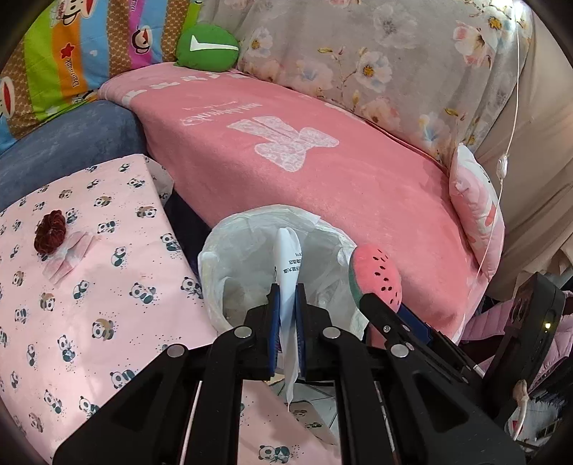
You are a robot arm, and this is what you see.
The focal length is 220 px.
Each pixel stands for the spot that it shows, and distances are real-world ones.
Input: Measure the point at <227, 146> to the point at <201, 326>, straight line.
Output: It's about 34.4 centimeters.
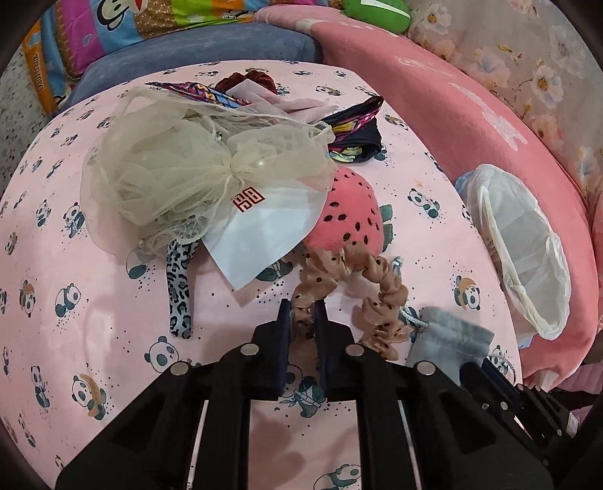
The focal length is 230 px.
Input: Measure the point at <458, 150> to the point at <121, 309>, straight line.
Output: It's about 52.3 centimeters.
